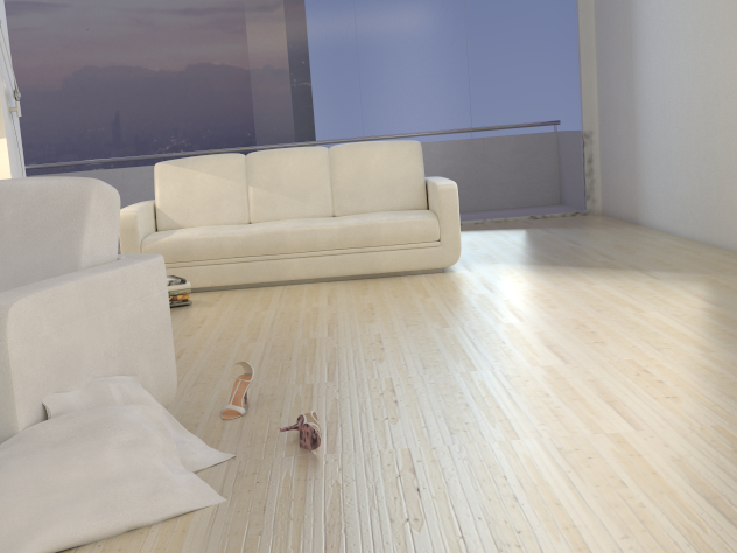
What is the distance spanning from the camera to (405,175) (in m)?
7.10

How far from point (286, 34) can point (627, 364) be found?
6.41 meters

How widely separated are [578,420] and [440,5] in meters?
6.95

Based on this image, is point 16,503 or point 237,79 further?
point 237,79

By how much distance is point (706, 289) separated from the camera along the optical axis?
528cm

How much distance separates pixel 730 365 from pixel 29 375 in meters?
2.41

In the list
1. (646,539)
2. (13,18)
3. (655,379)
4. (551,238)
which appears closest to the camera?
(646,539)

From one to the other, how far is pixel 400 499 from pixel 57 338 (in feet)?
3.30

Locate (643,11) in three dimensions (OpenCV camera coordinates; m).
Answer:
(2.08, -2.02, 8.08)

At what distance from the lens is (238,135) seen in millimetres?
15871

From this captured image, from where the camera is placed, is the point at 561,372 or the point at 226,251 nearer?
the point at 561,372

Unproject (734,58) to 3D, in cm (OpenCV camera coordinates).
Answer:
(219, -130, 639)

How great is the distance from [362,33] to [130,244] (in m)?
3.88

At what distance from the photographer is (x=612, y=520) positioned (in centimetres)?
236

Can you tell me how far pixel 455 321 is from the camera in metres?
4.93

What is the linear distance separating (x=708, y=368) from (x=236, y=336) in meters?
2.22

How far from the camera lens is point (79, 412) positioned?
2.65 m

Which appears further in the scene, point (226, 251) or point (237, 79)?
point (237, 79)

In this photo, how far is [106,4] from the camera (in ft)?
46.9

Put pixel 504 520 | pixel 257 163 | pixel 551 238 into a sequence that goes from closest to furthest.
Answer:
1. pixel 504 520
2. pixel 257 163
3. pixel 551 238

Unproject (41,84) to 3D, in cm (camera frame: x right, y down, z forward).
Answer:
(-438, -257, 1370)

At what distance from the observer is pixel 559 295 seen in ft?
17.8

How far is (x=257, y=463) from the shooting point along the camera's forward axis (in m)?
2.95
